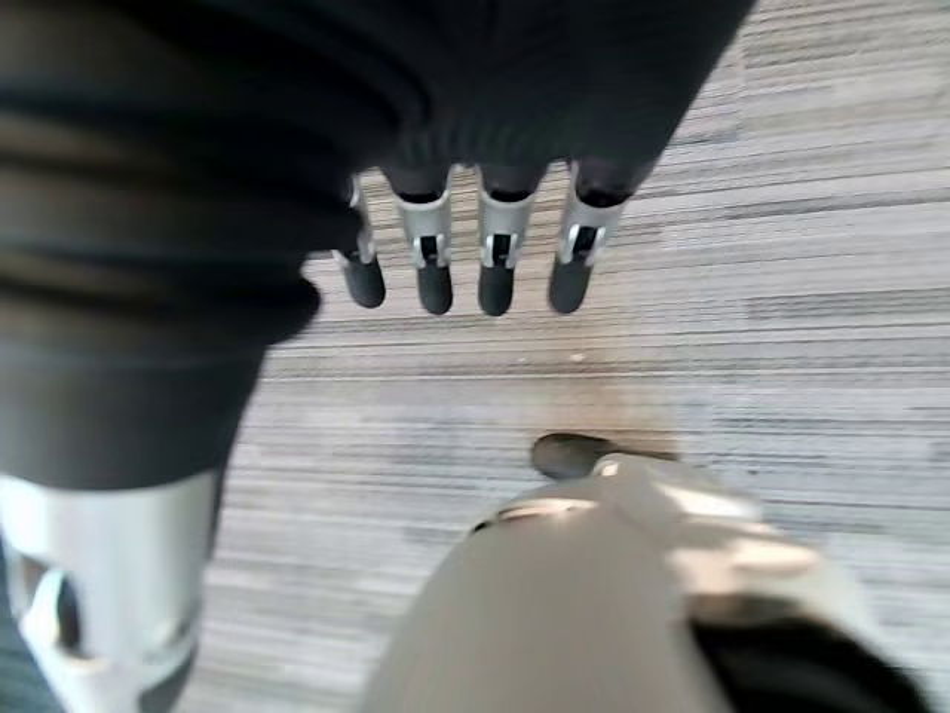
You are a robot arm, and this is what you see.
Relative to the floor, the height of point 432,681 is 0.42 m.
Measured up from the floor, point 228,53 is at 0.54 m.
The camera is 0.58 m above the floor.
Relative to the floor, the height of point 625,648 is 0.41 m.
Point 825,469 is 0.00 m above the floor.
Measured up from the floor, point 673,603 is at 0.39 m.
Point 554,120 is 0.50 m above the floor.
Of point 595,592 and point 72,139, point 72,139 is higher.
